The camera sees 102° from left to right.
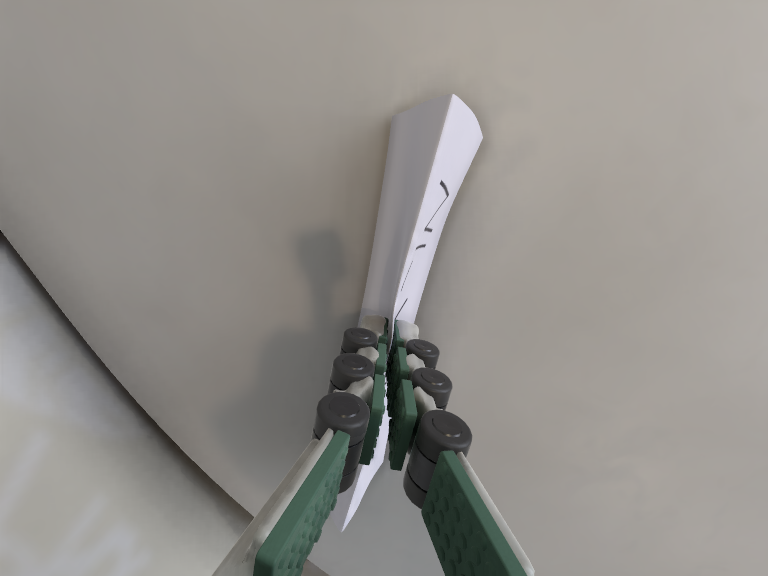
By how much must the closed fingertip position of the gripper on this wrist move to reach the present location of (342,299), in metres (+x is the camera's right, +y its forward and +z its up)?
(-0.026, 0.041, 0.024)

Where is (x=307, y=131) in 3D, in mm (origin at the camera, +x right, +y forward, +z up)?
(-40, 162, 81)

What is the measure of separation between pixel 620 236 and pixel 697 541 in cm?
24.8

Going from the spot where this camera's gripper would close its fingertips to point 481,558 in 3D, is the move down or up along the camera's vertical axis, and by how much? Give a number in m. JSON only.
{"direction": "down", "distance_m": 0.023}

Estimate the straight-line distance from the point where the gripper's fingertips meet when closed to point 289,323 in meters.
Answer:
0.076

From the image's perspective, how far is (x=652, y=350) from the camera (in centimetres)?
19.1

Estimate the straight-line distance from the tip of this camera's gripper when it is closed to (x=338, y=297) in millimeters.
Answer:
56

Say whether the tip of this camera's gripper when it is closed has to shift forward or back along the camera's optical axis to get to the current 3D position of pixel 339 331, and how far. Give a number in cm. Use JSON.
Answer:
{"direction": "forward", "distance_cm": 4.7}

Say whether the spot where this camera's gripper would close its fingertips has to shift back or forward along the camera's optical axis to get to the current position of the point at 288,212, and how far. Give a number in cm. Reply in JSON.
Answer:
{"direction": "forward", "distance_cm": 2.7}

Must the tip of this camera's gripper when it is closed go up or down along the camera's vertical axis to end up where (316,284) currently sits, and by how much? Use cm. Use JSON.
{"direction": "up", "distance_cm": 3.3}

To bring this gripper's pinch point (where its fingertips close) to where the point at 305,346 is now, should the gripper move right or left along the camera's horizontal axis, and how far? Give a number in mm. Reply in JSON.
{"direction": "left", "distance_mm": 51}

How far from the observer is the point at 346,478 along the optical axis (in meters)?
0.086

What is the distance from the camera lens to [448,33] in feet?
0.487

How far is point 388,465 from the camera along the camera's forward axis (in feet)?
0.727

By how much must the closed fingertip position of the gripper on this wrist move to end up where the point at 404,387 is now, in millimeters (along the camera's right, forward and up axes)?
(6, -43, -2)

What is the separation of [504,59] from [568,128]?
47 mm

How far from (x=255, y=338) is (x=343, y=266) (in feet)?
0.242

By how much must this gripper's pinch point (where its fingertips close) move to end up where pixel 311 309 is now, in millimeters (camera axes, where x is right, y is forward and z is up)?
(-45, 43, 18)

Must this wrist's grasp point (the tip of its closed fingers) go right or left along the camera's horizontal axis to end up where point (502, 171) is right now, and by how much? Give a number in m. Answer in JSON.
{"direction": "right", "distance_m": 0.061}

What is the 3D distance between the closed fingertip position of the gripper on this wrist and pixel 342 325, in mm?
53
